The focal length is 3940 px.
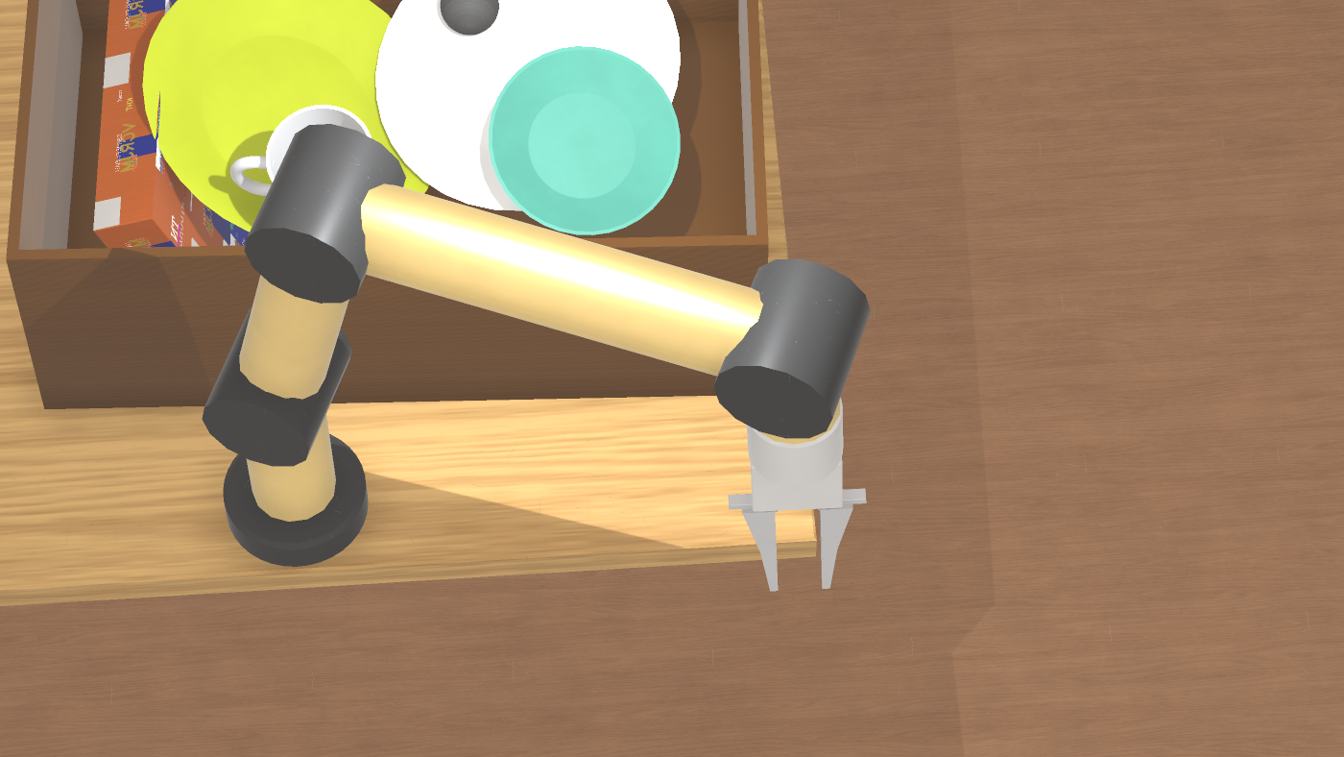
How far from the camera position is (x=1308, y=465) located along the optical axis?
4.342 metres

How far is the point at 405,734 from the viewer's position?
13.670 ft

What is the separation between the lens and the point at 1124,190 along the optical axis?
14.907 ft

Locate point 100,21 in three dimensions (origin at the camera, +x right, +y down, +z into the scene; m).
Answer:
(-0.504, -0.315, 3.480)

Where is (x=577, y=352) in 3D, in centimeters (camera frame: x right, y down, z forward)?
(-7.7, -2.2, 323.1)

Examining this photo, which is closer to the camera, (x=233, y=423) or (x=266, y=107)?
(x=233, y=423)

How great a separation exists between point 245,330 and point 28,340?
0.230 metres

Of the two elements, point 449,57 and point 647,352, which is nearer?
point 647,352

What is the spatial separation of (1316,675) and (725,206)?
1131mm

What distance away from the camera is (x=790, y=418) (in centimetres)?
281.8

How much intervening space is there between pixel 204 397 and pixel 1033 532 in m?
1.295

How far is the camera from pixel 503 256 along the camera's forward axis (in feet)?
9.220

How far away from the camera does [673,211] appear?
3389 millimetres

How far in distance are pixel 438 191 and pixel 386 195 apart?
57.9 centimetres

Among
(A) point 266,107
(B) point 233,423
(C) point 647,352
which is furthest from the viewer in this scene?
(A) point 266,107

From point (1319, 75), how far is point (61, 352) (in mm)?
1925

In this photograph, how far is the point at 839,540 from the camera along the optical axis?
3.016 meters

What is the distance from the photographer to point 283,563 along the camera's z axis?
319.6cm

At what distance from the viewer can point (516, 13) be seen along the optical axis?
3.311 m

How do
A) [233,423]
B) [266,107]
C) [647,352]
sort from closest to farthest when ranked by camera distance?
[647,352] → [233,423] → [266,107]

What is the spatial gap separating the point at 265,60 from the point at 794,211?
1350 millimetres

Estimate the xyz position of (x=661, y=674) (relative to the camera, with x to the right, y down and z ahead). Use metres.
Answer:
(-0.011, 0.316, 4.204)
